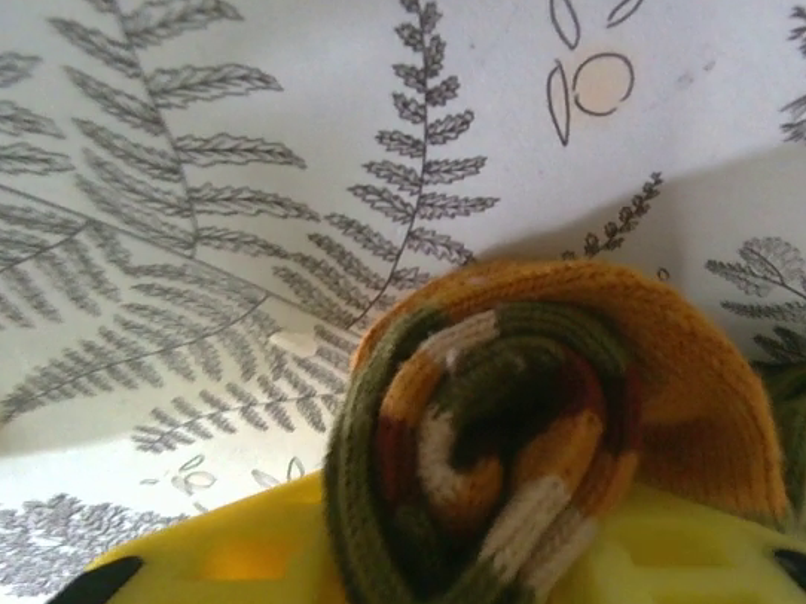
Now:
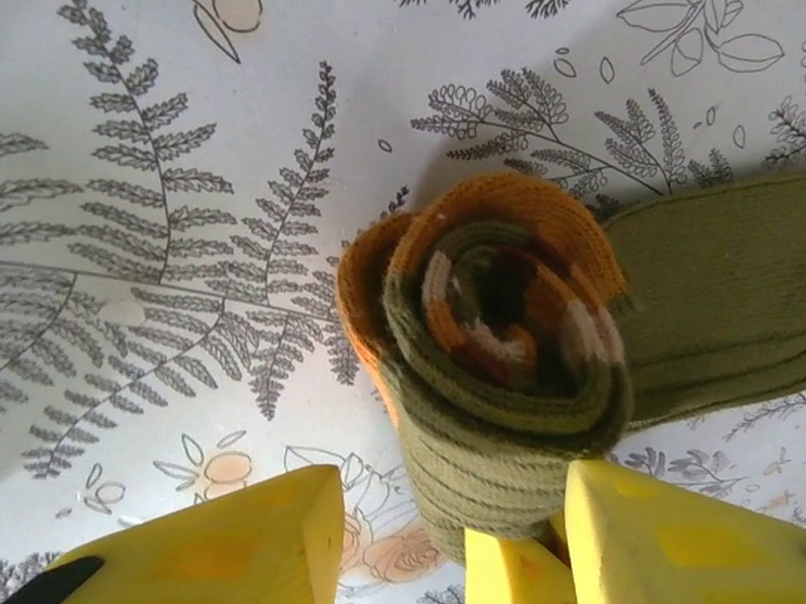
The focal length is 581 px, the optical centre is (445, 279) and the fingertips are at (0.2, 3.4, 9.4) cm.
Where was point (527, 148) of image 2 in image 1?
out of view
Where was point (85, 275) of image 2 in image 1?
[276, 299]
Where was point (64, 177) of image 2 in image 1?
[306, 202]
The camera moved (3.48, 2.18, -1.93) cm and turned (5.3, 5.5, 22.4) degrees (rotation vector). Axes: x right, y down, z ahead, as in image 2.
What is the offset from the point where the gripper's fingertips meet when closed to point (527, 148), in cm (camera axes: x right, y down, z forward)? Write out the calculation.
Same point in image 1: out of view, so can't triangulate
Estimated depth ≈ 12.2 cm
Right of the camera = (x - centre x) × depth / focal length = (527 - 445) × 12.2 / 581 = 1.7 cm
Down from the camera = (y - centre y) × depth / focal length = (148 - 279) × 12.2 / 581 = -2.8 cm
Offset = (right, down, depth) - fingertips = (1.7, -2.8, 12.2) - (0.2, 3.4, 9.4) = (1.5, -6.2, 2.8) cm
Is that point where the fingertips would close? no
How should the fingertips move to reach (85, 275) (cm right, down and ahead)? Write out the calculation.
Same point in image 1: (276, 299)
Lens distortion: small
Without the rotation = (276, 299) rotated by (-5.3, -5.5, -22.4) degrees = (245, 430)
Disparity in x = 245 - 85 = 160 px
Pixels from centre = 245 - 445 = -200 px
Depth = (focal length × move right - pixels from centre × move ahead) / disparity = (581 × 3.48 - (-200) × (-1.93)) / 160 = (2021.88 - 386) / 160 = 1635.88 / 160 = 10.2 cm
Right of the camera = (x - centre x) × depth / focal length = (85 - 445) × 10.2 / 581 = -6.3 cm
Down from the camera = (y - centre y) × depth / focal length = (275 - 279) × 10.2 / 581 = -0.1 cm
Offset = (right, down, depth) - fingertips = (-6.3, -0.1, 10.2) - (0.2, 3.4, 9.4) = (-6.5, -3.5, 0.8) cm
Is that point where the fingertips would close? no
